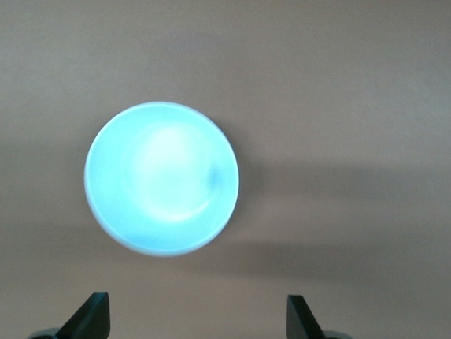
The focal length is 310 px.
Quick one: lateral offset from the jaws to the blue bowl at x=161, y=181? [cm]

4.1 centimeters left

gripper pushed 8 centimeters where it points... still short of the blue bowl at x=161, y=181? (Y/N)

Y

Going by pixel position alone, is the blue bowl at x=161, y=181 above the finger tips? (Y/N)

Y

